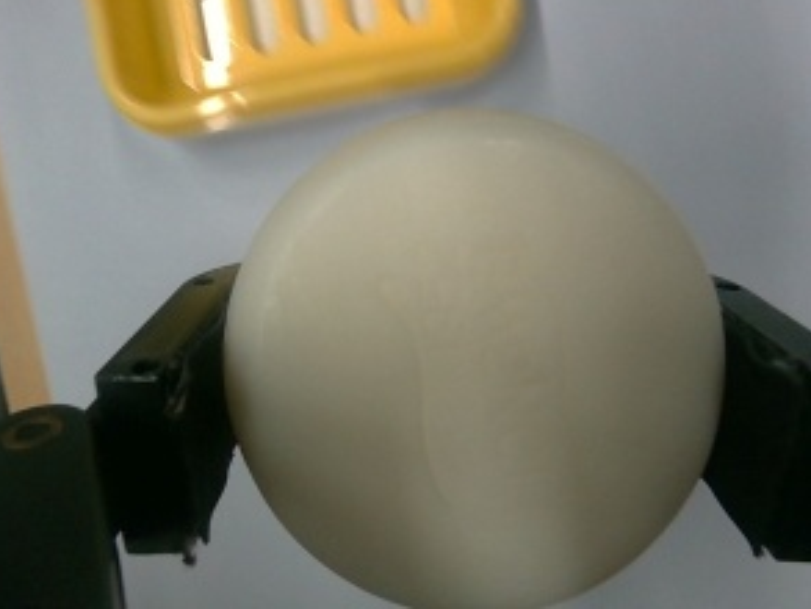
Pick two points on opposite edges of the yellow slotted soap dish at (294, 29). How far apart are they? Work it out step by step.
Physical size ~ 12.6 cm
Edges: (95, 40), (513, 40)
Apparent size = 513 - 95 = 418 px
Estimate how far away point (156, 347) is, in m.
0.073
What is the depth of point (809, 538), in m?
0.071
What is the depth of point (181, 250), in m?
0.222
